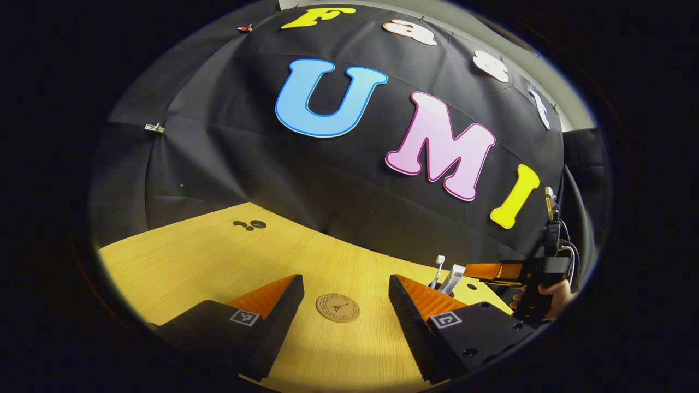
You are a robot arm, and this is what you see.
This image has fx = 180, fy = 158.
Query: I'd like to know the distance between the round brown coaster at [337, 307] and the surface at [231, 299]. (in metres)
Result: 0.188
Query: Compute the norm of the vector from the surface at [272, 272] to the surface at [464, 230]. (in metres)
Result: 0.633
Query: how far behind the surface at [291, 73], depth-wise, is the surface at [464, 230] (metres)?
Result: 0.144
Query: I want to know how far the round brown coaster at [337, 307] is from the camera. (in metres)
Result: 0.265
Query: If you stretched a string from the surface at [327, 145] straight to the surface at [248, 282], how long would it be (metres)?
Result: 0.440
Query: When you look at this photo, can you tell me which of the two, the surface at [327, 145] or the surface at [272, 272], is positioned farther away from the camera that took it?
Result: surface at [327, 145]
Query: Estimate the distance from the camera to the surface at [231, 299]. (in metres)
Result: 0.180
